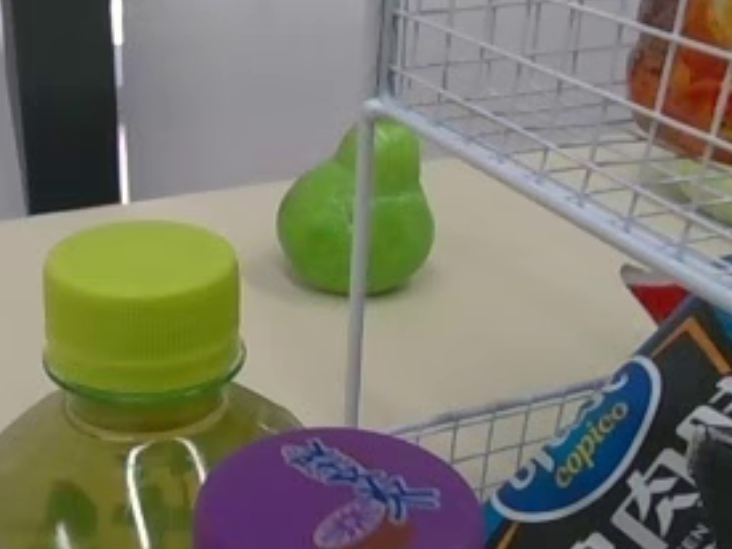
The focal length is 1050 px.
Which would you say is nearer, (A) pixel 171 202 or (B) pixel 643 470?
(B) pixel 643 470

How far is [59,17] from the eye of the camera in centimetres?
69.4

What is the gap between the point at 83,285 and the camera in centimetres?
15.2

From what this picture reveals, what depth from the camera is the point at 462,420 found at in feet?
1.123

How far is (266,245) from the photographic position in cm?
57.3

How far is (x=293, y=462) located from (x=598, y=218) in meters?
0.135

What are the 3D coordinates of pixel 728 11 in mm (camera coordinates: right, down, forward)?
(77, -56, 239)

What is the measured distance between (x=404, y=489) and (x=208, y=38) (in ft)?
2.245

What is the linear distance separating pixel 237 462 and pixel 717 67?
178mm

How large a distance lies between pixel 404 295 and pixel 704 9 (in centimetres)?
29.0

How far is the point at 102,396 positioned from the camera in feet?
0.511

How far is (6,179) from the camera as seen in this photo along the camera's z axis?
0.735 metres

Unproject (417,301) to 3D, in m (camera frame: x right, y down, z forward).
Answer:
(0.025, 0.014, 0.515)

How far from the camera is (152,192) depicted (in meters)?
0.776

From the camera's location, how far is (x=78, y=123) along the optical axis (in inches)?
28.54

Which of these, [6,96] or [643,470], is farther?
[6,96]

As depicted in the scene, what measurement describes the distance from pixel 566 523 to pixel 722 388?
5.2 centimetres

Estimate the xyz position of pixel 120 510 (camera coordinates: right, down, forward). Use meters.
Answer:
(-0.038, 0.036, 0.156)

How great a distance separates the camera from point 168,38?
2.426 ft

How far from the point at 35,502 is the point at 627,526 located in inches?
5.94
